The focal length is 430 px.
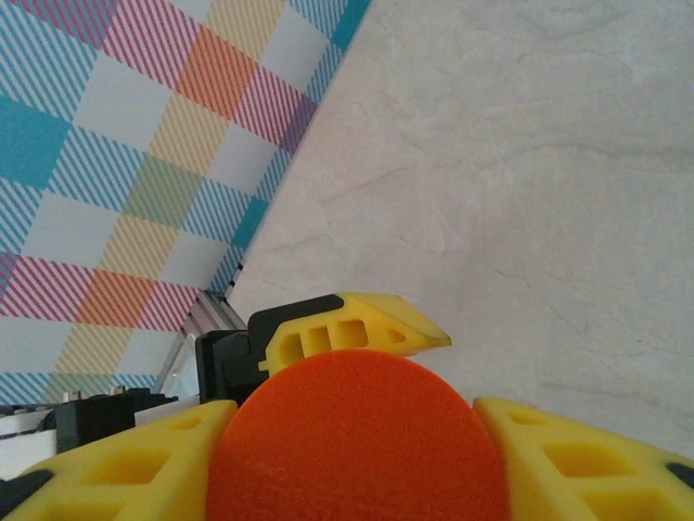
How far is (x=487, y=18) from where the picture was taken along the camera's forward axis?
1.434ft

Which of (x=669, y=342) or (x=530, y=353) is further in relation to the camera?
(x=530, y=353)

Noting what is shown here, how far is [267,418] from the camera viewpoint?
0.077 meters

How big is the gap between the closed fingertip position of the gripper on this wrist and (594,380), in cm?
28.5

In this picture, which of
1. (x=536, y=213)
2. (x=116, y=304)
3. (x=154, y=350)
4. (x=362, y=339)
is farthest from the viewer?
(x=154, y=350)

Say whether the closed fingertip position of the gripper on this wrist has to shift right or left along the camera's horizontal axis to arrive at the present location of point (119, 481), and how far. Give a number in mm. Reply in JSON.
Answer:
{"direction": "left", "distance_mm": 39}

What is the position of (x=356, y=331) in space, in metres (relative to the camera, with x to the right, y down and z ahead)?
(0.005, 0.024, 0.149)

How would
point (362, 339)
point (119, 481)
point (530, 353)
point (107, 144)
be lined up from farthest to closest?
point (107, 144) > point (530, 353) > point (362, 339) > point (119, 481)

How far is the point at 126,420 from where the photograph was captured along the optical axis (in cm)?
13.4

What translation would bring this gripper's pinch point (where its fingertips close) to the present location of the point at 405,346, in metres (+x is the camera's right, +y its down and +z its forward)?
(0.019, -0.007, 0.047)

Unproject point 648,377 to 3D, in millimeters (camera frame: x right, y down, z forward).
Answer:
(208, 78, 286)

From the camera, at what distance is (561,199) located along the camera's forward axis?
350mm

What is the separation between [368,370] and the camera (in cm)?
8.0

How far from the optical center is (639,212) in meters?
0.311

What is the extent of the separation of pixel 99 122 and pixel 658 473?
585mm

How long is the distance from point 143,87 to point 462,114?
377 millimetres

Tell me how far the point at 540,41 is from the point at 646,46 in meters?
0.089

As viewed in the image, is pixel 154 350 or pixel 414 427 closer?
pixel 414 427

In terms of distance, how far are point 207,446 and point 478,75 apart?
1.474ft

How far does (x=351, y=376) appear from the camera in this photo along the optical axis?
80mm

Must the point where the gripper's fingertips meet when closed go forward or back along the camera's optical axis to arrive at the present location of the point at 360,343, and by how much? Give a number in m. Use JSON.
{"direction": "forward", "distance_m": 0.055}

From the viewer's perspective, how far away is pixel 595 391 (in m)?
0.305

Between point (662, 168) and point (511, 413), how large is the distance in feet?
1.044

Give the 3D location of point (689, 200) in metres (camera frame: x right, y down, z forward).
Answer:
(0.241, -0.043, 0.293)

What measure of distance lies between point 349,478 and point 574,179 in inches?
13.71

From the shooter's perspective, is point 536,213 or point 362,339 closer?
point 362,339

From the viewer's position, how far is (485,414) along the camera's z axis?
0.263ft
